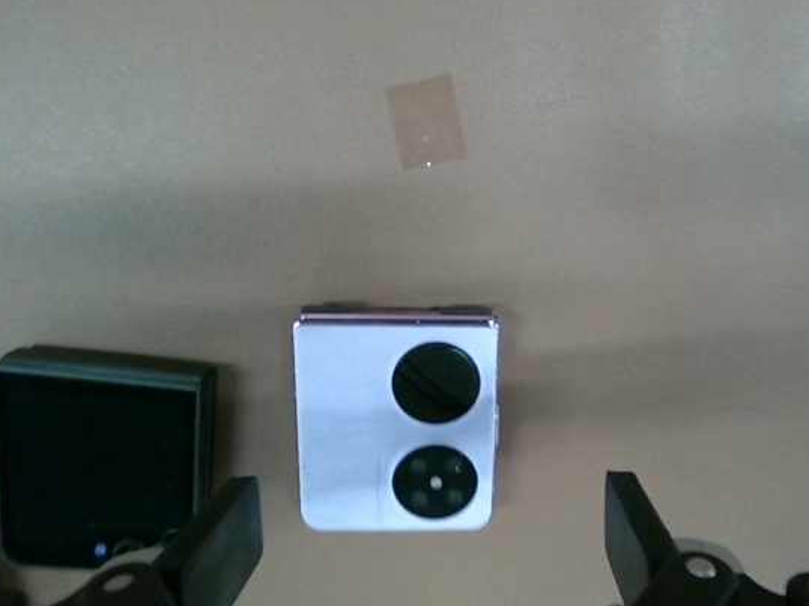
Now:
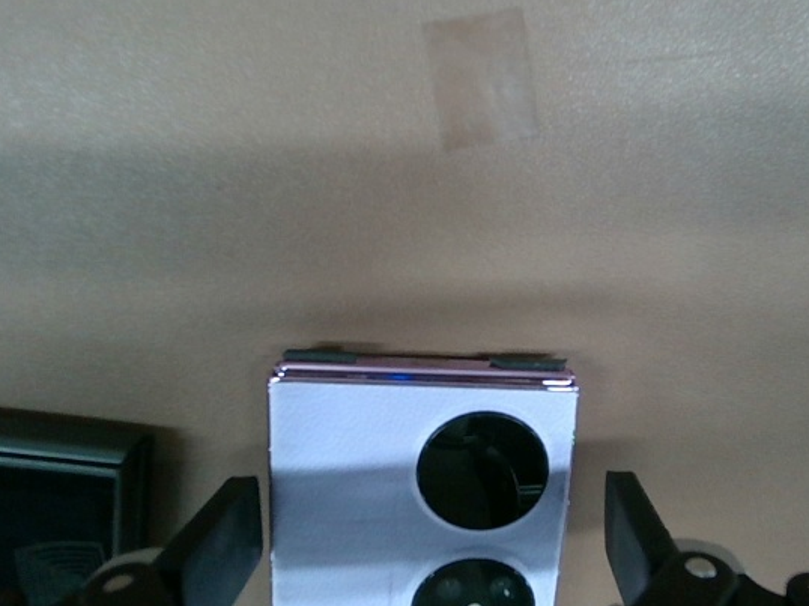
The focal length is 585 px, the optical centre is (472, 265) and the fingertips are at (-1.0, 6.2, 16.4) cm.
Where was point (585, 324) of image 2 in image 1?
[506, 285]
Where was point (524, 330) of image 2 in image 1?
[463, 289]
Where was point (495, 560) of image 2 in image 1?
[448, 446]
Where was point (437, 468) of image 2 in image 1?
[405, 382]
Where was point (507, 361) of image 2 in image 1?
[451, 310]
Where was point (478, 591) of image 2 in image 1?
[438, 468]
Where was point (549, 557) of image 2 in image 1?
[486, 444]
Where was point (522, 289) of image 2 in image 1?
[461, 262]
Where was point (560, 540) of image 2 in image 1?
[492, 432]
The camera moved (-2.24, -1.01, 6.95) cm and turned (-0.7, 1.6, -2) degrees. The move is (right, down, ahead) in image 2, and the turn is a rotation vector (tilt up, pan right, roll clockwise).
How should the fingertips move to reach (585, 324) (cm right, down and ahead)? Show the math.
Same point in image 1: (506, 285)
Lens distortion: small
Corrected for the turn = (506, 285) rotated by (0.7, -1.6, 2) degrees = (489, 279)
Disparity in x = 489 - 585 = -96 px
Pixels from centre = 489 - 472 = 17 px
Depth = (focal length * move right - pixels from centre * move ahead) / disparity = (585 * (-2.24) - 17 * 6.95) / (-96) = (-1310.4 - 118.15) / (-96) = -1428.55 / (-96) = 14.9 cm
Right of the camera = (x - centre x) * depth / focal length = (585 - 472) * 14.9 / 585 = 2.9 cm
Down from the camera = (y - centre y) * depth / focal length = (324 - 265) * 14.9 / 585 = 1.5 cm
Offset = (right, down, depth) - fingertips = (2.9, 1.5, 14.9) - (-1.0, 6.2, 16.4) = (3.9, -4.7, -1.5) cm
Between the fingers? no
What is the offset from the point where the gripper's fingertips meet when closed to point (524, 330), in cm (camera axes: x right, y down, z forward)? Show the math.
Same point in image 1: (463, 289)
Lens distortion: small
Corrected for the turn = (463, 289) rotated by (0.7, -1.6, 2) degrees = (446, 281)
Disparity in x = 446 - 524 = -78 px
Pixels from centre = 446 - 472 = -26 px
Depth = (focal length * move right - pixels from centre * move ahead) / disparity = (585 * (-2.24) - (-26) * 6.95) / (-78) = (-1310.4 - (-180.7)) / (-78) = -1129.7 / (-78) = 14.5 cm
Right of the camera = (x - centre x) * depth / focal length = (524 - 472) * 14.5 / 585 = 1.3 cm
Down from the camera = (y - centre y) * depth / focal length = (330 - 265) * 14.5 / 585 = 1.6 cm
Offset = (right, down, depth) - fingertips = (1.3, 1.6, 14.5) - (-1.0, 6.2, 16.4) = (2.3, -4.6, -1.9) cm
Between the fingers? no
